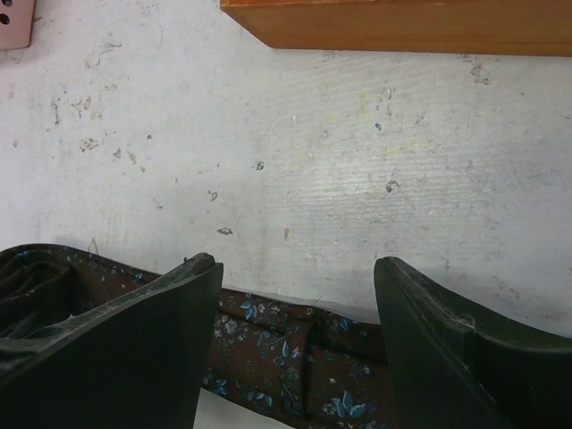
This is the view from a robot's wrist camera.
between the spot at pixel <91, 201> and the scuffed white table at <375, 152> which is further from camera spot at pixel <91, 201>
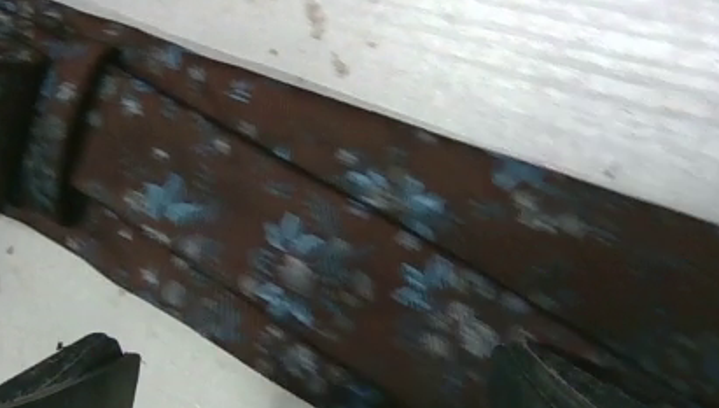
between the spot at pixel <49, 151> and the spot at pixel <672, 109> which is further from camera spot at pixel <49, 151>
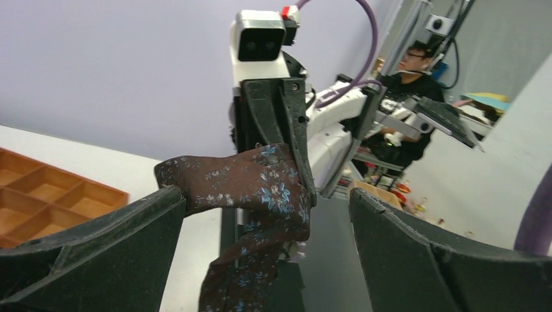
between the spot at pixel <508, 67> and the spot at pixel <536, 157> which is further from camera spot at pixel <508, 67>
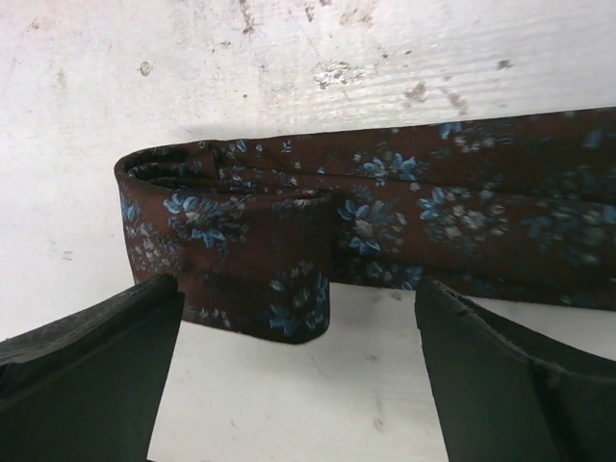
between the spot at pixel <434, 308> and the spot at pixel <530, 86> which is further from camera spot at pixel <530, 86>
